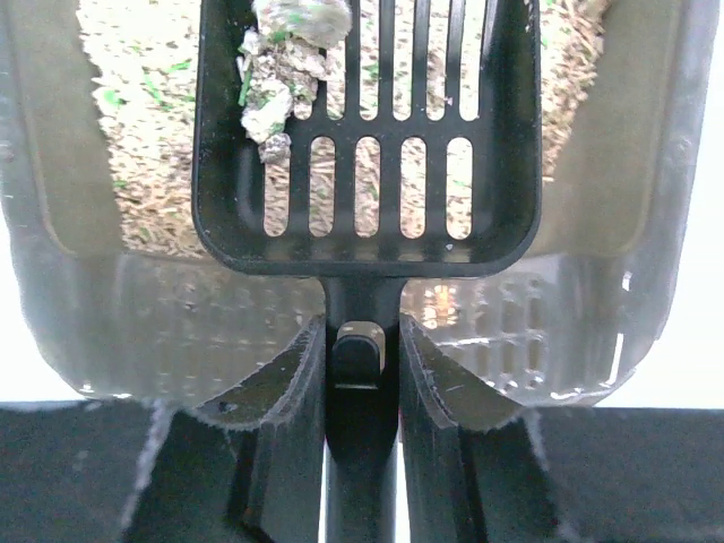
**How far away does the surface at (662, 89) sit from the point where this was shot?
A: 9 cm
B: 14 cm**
B

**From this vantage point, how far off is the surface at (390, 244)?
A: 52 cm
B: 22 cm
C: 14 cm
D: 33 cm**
C

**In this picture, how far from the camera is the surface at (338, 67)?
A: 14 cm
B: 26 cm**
A

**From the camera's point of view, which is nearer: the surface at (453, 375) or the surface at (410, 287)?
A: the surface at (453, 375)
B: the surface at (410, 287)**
A

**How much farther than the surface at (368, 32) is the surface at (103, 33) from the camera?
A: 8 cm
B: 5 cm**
B

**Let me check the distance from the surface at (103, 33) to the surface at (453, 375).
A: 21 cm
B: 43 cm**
A

